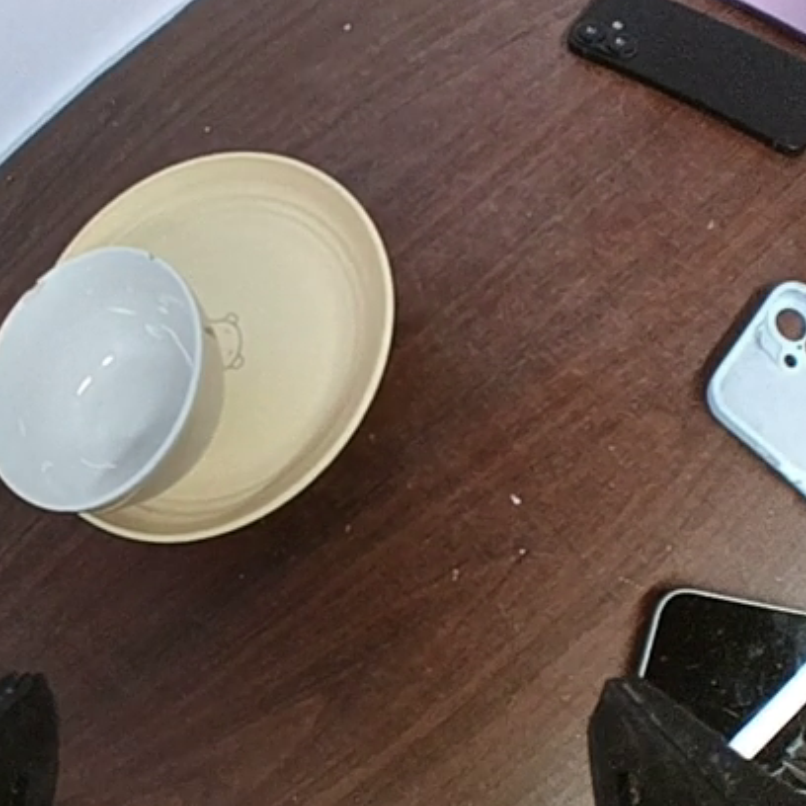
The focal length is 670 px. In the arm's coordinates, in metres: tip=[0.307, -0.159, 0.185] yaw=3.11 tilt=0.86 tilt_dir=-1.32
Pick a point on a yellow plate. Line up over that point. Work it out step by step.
Yellow plate: at (328, 281)
Where the gripper would land: (456, 670)
Offset right in the picture ≈ -0.050 m
Offset up in the picture ≈ 0.175 m
Picture right, in the arm's axes = (cos(yaw), sin(yaw)) = (cos(3.11), sin(3.11)) = (-1.000, 0.032)
Picture up, in the arm's axes = (-sin(yaw), cos(yaw)) = (-0.032, -1.000)
Move = offset right × picture right + offset up × picture up = -0.050 × (-1.000, 0.032) + 0.175 × (-0.032, -1.000) = (0.044, -0.177) m
Goal = tip + move = (0.307, -0.159) + (0.044, -0.177) = (0.351, -0.336) m
Distance to move = √(0.044² + (-0.177)²) = 0.182 m
Lined up to begin with (within 0.02 m)? 0.182 ≥ 0.02, so no
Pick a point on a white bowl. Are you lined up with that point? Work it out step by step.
White bowl: at (91, 378)
Where the gripper would land: (456, 670)
Offset right in the picture ≈ -0.162 m
Offset up in the picture ≈ 0.130 m
Picture right, in the arm's axes = (cos(yaw), sin(yaw)) = (cos(3.11), sin(3.11)) = (-1.000, 0.032)
Picture up, in the arm's axes = (-sin(yaw), cos(yaw)) = (-0.032, -1.000)
Move = offset right × picture right + offset up × picture up = -0.162 × (-1.000, 0.032) + 0.130 × (-0.032, -1.000) = (0.158, -0.135) m
Goal = tip + move = (0.307, -0.159) + (0.158, -0.135) = (0.465, -0.294) m
Distance to move = √(0.158² + (-0.135)²) = 0.208 m
Lined up (within 0.02 m)? 0.208 ≥ 0.02, so no
